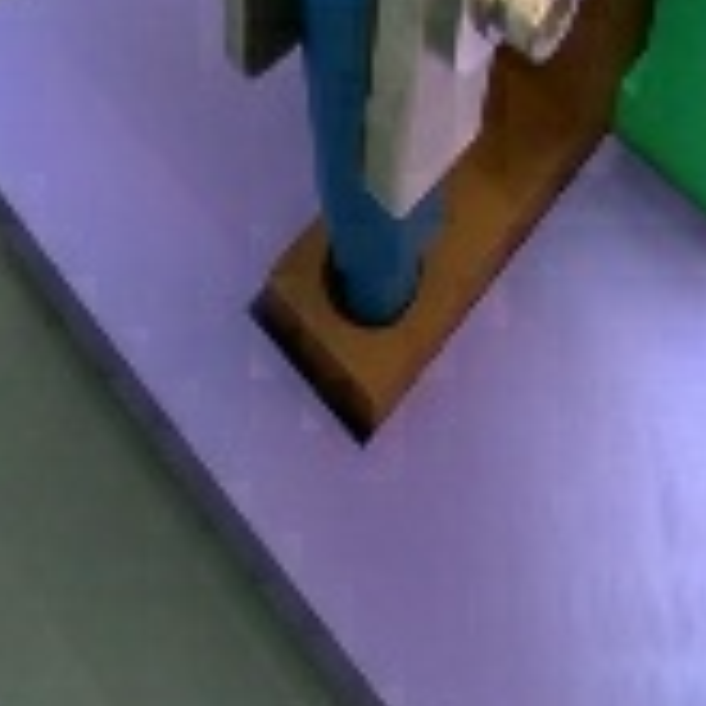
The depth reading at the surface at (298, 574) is 187 mm.
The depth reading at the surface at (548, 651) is 179 mm.
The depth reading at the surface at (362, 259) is 179 mm.
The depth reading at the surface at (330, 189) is 168 mm.
